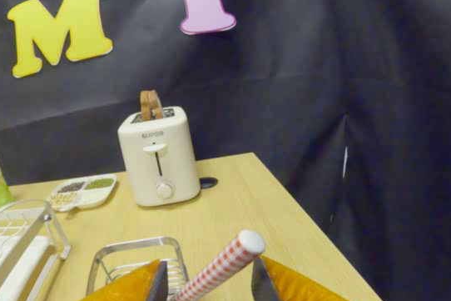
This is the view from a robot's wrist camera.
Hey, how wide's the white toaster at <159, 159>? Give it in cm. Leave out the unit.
11.5
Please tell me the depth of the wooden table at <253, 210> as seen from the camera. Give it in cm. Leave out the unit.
39.5
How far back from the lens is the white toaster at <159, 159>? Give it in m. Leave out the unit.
0.425
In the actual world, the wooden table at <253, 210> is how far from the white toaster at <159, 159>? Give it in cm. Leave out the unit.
17.4
